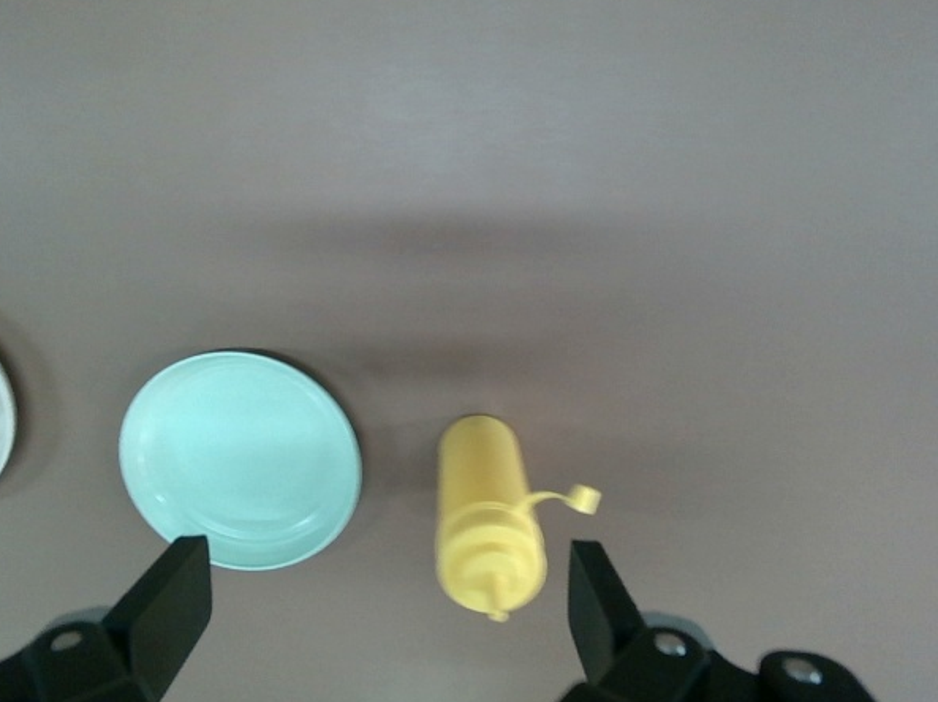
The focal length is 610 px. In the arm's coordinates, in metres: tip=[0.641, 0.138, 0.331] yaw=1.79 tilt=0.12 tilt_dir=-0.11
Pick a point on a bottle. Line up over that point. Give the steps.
Bottle: pixel (486, 528)
Where the gripper would land: (434, 311)
Gap right in the image ~ 0.034 m
Gap up in the image ~ -0.097 m
Image right, in the arm's axes = (cos(yaw), sin(yaw)) = (cos(1.79), sin(1.79)) = (-0.217, 0.976)
Image up, in the arm's axes = (-sin(yaw), cos(yaw)) = (-0.976, -0.217)
Move = gap right * image right + gap up * image up = 0.034 * (-0.217, 0.976) + (-0.097) * (-0.976, -0.217) = (0.087, 0.054) m
New position = tip + move = (0.641, 0.138) + (0.087, 0.054) = (0.728, 0.192) m
Distance to move = sqrt(0.087**2 + 0.054**2) = 0.102 m
Already lined up (within 0.02 m)? 0.102 >= 0.02, so no
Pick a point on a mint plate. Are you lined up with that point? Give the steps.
Mint plate: pixel (239, 457)
Where the gripper would land: (434, 311)
Gap right in the image ~ -0.167 m
Gap up in the image ~ -0.126 m
Image right, in the arm's axes = (cos(yaw), sin(yaw)) = (cos(1.79), sin(1.79)) = (-0.217, 0.976)
Image up, in the arm's axes = (-sin(yaw), cos(yaw)) = (-0.976, -0.217)
Move = gap right * image right + gap up * image up = -0.167 * (-0.217, 0.976) + (-0.126) * (-0.976, -0.217) = (0.159, -0.136) m
New position = tip + move = (0.641, 0.138) + (0.159, -0.136) = (0.800, 0.002) m
Distance to move = sqrt(0.159**2 + (-0.136)**2) = 0.209 m
Lined up (within 0.02 m)? 0.209 >= 0.02, so no
